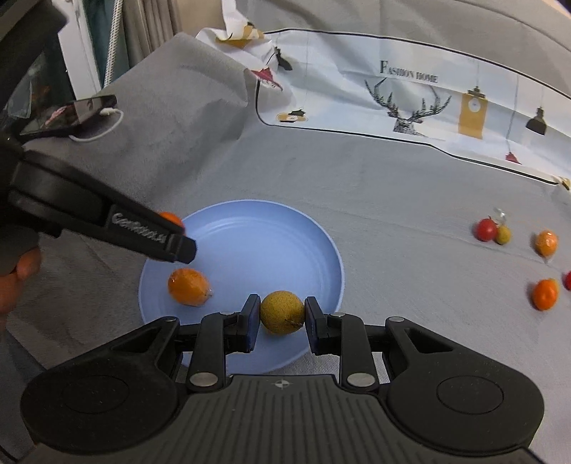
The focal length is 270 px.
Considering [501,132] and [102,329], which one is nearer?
[102,329]

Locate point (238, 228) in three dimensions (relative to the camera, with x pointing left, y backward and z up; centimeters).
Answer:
(5.2, -30.2, 1.2)

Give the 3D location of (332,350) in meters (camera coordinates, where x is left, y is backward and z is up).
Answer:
(-0.018, -0.094, -0.042)

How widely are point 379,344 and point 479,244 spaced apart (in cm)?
29.5

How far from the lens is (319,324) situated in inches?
4.03

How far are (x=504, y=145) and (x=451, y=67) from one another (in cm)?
20.3

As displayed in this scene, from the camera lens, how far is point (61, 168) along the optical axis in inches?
2.44

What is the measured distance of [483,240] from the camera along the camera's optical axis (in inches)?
11.13

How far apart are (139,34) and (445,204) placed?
93.9cm

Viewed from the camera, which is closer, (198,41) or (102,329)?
(102,329)

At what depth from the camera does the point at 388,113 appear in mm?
503

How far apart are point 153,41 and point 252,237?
32.54 inches

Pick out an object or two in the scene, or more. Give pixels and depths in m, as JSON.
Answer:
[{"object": "plate", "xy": [257, 228], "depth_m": 0.301}, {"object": "small orange fruit", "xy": [188, 286], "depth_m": 0.230}, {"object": "yellow-brown round fruit", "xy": [282, 312], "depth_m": 0.129}]

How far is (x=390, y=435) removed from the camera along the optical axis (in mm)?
38

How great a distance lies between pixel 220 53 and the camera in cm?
34.8

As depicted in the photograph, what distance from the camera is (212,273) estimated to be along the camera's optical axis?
0.878ft

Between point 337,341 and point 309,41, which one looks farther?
point 309,41

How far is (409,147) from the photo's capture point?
0.42 meters
